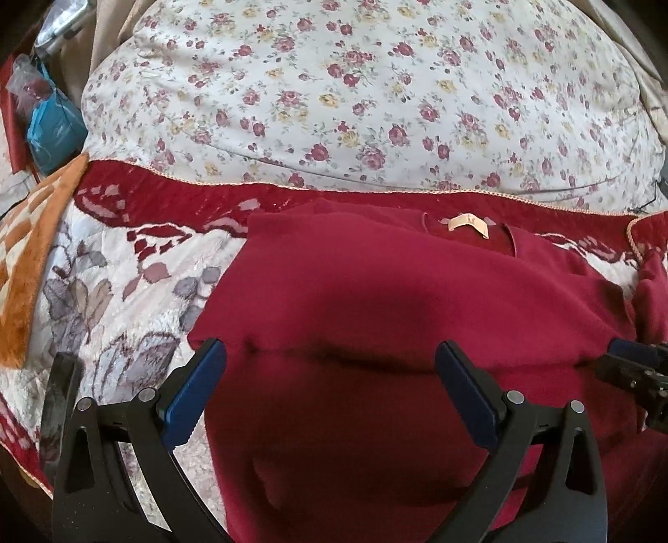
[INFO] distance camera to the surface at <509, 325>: 154 millimetres
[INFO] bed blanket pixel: <125, 267>
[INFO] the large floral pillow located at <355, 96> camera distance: 289 millimetres
